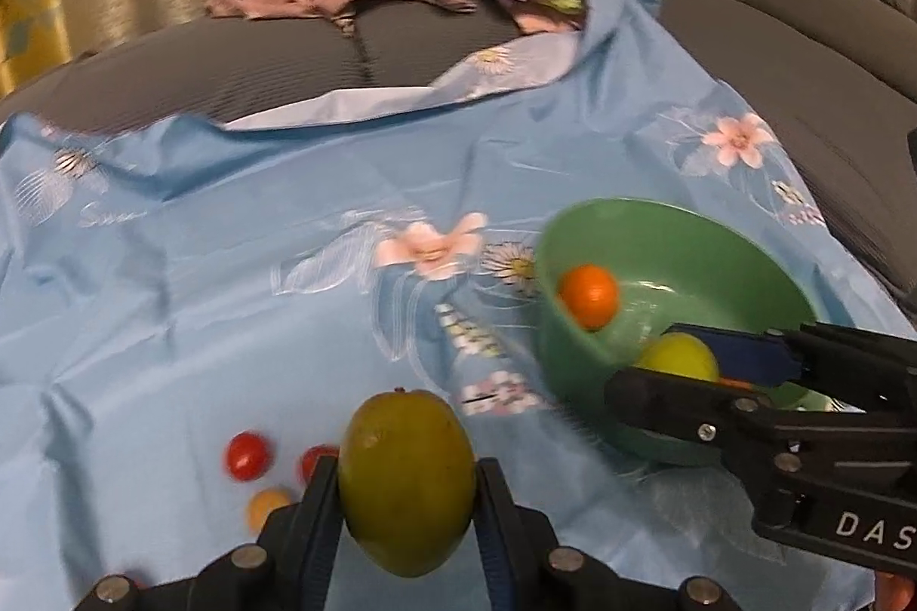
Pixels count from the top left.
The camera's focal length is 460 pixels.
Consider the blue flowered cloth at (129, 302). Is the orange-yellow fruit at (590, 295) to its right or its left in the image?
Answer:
right
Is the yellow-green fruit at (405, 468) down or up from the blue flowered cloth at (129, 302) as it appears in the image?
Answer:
down
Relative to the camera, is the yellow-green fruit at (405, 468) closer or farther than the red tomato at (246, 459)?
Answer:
closer
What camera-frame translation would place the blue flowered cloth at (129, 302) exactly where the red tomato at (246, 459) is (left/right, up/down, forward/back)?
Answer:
right by 130 millimetres, down by 99 millimetres, back by 72 millimetres
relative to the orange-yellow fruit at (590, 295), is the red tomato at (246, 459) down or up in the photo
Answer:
down
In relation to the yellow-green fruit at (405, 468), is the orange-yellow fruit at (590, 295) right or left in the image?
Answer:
right
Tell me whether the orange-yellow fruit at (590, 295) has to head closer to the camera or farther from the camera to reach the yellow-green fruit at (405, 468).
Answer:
closer
